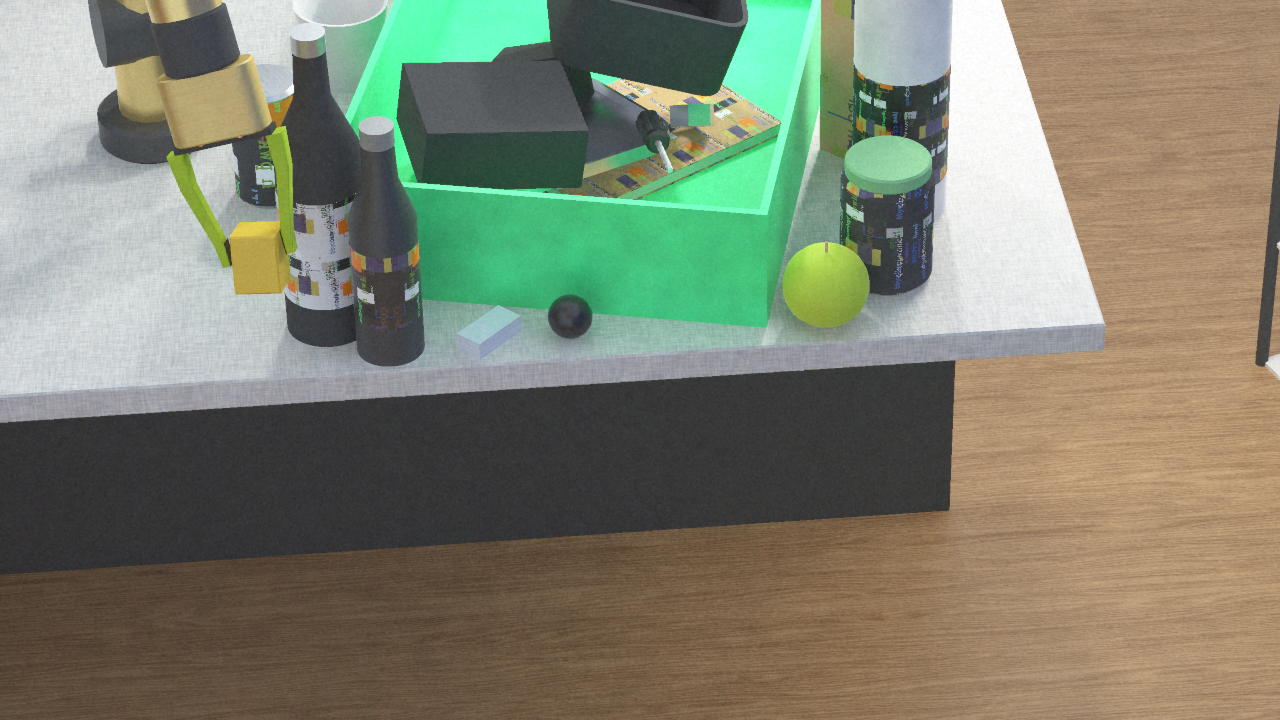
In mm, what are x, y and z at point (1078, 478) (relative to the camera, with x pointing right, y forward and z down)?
(523, 4611, 141)

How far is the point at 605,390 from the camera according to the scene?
14.494ft

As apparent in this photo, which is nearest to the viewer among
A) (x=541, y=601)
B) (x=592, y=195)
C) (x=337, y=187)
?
(x=337, y=187)

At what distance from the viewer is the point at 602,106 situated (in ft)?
11.981

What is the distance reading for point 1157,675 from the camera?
4.318 m

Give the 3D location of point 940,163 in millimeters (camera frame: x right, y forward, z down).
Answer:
(274, 3528, -179)

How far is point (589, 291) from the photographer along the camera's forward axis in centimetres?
343.6

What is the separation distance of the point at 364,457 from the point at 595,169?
1.001 metres

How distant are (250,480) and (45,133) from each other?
831 millimetres

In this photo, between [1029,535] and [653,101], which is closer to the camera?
[653,101]

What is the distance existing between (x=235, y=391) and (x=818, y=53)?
67.8 cm

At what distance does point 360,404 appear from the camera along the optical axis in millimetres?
4399

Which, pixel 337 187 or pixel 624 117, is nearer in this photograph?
pixel 337 187

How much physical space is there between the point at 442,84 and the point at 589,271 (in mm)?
227

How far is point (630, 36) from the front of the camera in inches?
138.95

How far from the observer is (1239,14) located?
215.46 inches

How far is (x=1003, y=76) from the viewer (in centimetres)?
376.2
